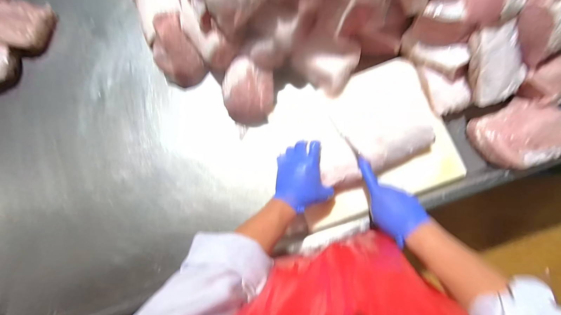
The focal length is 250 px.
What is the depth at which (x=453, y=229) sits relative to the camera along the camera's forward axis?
126.4 cm

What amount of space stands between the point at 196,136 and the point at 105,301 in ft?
1.48

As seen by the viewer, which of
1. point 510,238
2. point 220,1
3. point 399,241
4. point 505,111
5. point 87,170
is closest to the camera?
point 399,241

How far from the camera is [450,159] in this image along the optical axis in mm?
548

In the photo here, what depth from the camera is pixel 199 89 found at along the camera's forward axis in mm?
655

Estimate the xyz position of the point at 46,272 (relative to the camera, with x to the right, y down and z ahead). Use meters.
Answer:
(-0.592, 0.289, 0.627)

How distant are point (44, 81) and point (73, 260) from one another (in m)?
0.49

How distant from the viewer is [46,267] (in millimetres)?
629

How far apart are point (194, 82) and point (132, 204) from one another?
1.143ft

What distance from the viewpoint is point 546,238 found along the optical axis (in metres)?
1.23

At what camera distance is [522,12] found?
0.47m

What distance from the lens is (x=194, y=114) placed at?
25.61 inches

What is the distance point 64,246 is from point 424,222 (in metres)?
0.82

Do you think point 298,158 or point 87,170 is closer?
point 298,158

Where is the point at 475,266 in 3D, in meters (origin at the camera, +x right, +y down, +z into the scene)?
(0.262, 0.147, 0.335)

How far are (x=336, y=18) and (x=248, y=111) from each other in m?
0.27

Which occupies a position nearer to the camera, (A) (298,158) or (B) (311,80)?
(A) (298,158)

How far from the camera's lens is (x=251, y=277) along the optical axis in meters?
0.35

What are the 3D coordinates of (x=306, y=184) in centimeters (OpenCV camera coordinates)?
(5.0, 5.2, 47.7)

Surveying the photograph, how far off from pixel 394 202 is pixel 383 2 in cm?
38.8

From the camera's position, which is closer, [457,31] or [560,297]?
[457,31]

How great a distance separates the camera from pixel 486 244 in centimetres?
120.9

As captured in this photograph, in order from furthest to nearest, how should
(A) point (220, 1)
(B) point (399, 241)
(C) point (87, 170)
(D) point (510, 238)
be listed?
(D) point (510, 238), (C) point (87, 170), (A) point (220, 1), (B) point (399, 241)
